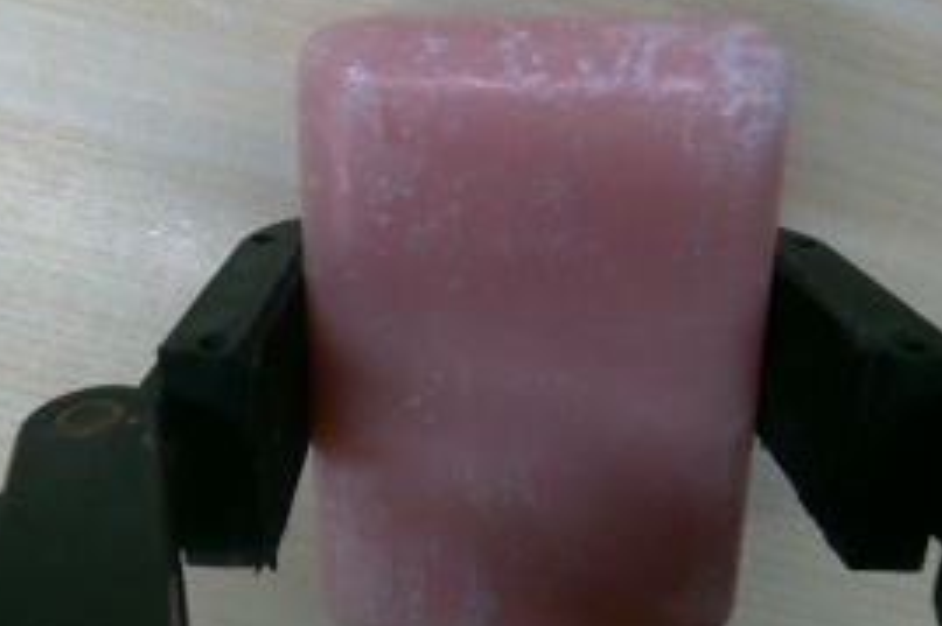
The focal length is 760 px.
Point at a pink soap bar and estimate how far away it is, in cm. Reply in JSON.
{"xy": [541, 152], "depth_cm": 7.2}
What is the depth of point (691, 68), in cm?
7.1
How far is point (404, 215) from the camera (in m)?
0.07
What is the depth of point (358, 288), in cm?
7.8
